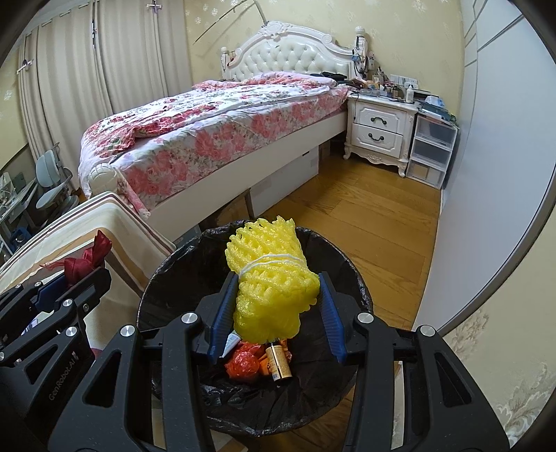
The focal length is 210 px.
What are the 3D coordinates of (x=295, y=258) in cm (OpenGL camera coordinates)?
(0.9, -1.8, -11.4)

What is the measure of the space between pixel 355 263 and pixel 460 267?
0.508 m

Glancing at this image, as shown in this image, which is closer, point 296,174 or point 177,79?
point 296,174

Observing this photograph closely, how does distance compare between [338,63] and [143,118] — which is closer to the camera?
[143,118]

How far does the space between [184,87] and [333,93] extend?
7.792 feet

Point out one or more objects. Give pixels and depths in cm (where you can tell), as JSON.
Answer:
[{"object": "bin", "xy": [174, 278], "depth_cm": 26.3}, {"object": "yellow foam net", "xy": [275, 275]}, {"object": "red ribbon", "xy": [87, 259]}, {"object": "orange wrapper", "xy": [243, 360], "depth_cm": 24.0}, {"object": "gold battery", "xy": [280, 360], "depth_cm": 23.0}]

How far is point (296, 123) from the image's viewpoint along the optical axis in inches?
40.76

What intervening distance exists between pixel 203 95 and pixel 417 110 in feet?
4.987

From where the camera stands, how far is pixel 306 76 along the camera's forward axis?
1.312 meters

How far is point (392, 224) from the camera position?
1.066 m

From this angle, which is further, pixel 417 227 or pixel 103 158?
pixel 417 227

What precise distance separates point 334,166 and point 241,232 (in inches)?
62.11

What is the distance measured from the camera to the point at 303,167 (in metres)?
1.313

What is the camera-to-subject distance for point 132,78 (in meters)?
1.751

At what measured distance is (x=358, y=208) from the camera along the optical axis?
3.897 ft

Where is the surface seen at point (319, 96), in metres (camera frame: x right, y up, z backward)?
(0.243, 0.770, -1.107)

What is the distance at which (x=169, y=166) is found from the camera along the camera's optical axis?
24.11 inches

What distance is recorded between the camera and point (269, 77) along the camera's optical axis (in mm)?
1520
